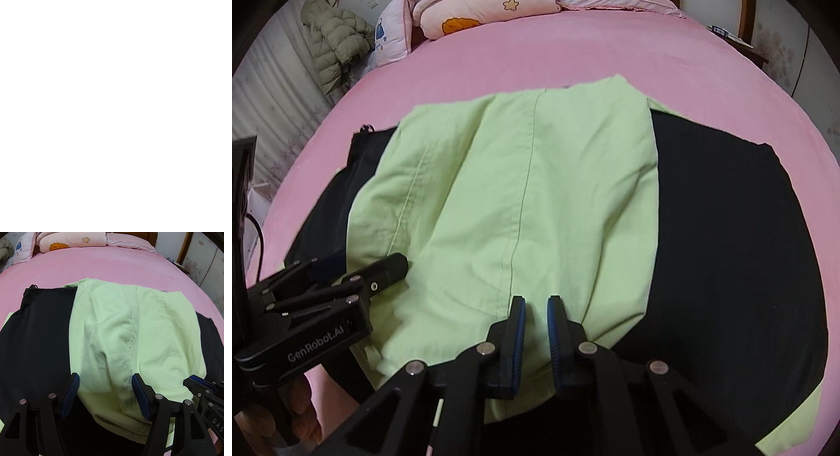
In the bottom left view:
Distance of the spot at (106, 418) from camera < 40 millimetres? Yes or no?
Answer:
No.
I'm trying to figure out if the pink bed seen at (104, 266) or the spot at (136, 385) is closer to the camera. Which?
Answer:
The spot at (136, 385).
Ranking the spot at (158, 404) and the spot at (153, 298) by distance from the camera, which comes out farther?
Answer:
The spot at (153, 298).
